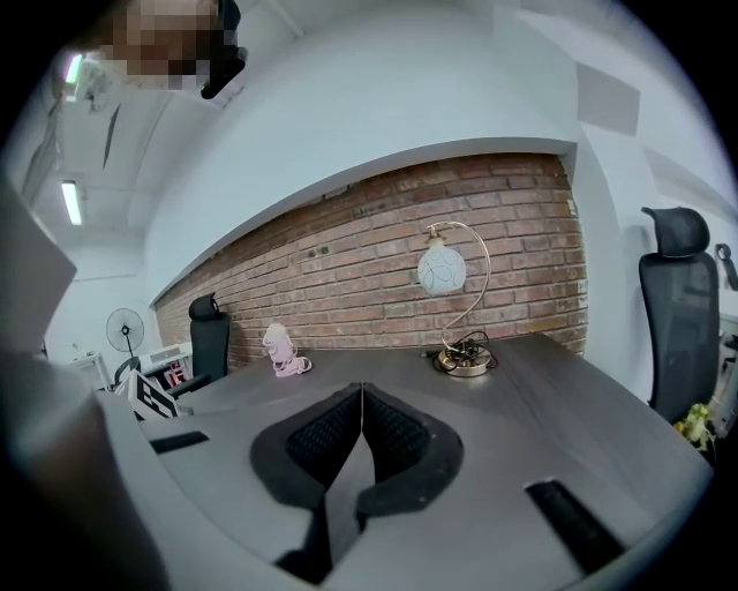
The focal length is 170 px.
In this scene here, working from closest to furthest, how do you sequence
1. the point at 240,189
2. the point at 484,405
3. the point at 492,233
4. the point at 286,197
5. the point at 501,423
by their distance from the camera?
the point at 501,423 → the point at 484,405 → the point at 492,233 → the point at 286,197 → the point at 240,189

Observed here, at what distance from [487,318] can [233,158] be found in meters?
1.50

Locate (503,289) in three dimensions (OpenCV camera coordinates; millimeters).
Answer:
(476, -27, 516)

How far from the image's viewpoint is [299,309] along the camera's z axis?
79.7cm

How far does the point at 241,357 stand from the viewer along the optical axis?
1.03 m

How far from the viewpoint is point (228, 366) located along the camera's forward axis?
112.1 centimetres

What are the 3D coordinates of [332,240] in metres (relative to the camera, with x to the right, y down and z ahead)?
(-0.144, -0.235, 0.701)

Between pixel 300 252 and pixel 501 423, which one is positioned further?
pixel 300 252

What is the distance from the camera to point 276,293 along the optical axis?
837 mm

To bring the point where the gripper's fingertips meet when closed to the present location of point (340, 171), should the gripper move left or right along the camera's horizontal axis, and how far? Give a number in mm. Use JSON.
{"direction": "left", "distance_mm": 82}

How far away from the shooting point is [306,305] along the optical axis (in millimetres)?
781

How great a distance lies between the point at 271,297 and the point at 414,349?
0.75 meters

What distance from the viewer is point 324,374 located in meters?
0.53

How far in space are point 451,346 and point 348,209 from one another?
2.069ft

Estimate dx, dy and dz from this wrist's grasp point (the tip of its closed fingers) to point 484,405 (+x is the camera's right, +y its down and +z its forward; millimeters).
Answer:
(238, 161, 163)

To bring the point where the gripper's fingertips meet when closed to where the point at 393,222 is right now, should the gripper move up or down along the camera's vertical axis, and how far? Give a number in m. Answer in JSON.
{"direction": "up", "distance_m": 0.331}

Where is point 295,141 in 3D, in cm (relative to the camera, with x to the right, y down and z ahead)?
(-29.9, -65.2, 55.3)

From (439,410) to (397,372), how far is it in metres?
0.19

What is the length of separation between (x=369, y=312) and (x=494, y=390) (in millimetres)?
487

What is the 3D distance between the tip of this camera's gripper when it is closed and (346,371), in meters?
0.48

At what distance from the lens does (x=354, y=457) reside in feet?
0.72

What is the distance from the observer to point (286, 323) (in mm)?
835

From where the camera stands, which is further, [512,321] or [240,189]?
[240,189]

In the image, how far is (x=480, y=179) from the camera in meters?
0.49

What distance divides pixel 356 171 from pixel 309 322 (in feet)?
2.15

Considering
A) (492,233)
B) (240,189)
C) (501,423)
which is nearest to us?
(501,423)
